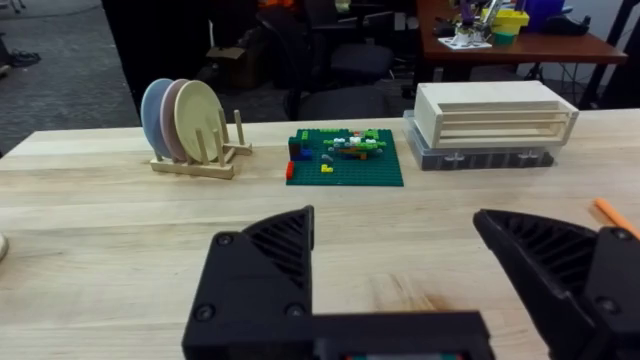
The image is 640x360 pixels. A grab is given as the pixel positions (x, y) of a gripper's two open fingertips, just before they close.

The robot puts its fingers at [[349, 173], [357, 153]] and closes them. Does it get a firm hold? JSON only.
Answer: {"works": false, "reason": "finger_hits_object"}

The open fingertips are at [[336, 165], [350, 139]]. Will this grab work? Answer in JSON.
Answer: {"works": true}

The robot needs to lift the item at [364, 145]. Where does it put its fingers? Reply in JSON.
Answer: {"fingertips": [[326, 150], [383, 157]]}

